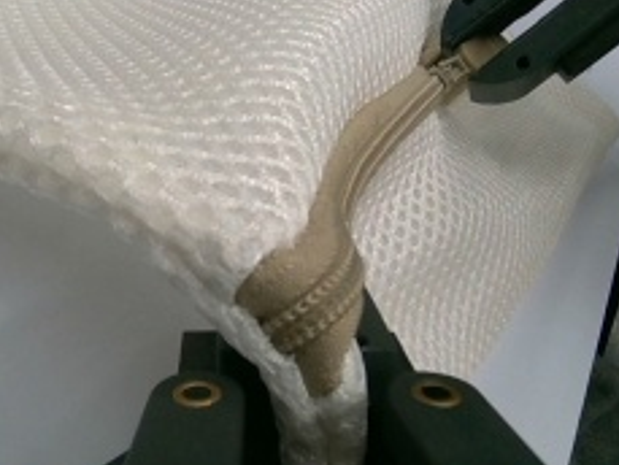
How far is the spot at (266,379) from me, looking through this camera (centimeters)? Answer in JSON. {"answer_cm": 7.5}
the spot at (47,390) or the spot at (198,144) nearer to camera
Answer in JSON. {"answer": "spot at (198,144)"}
Find the distance between the spot at (247,206) and the camera. I need it in centimeters. Answer in JSON. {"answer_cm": 7.3}
For the log: distance between the spot at (47,390) and the spot at (425,314) (centimeters)? Answer in JSON. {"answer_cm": 9.1}
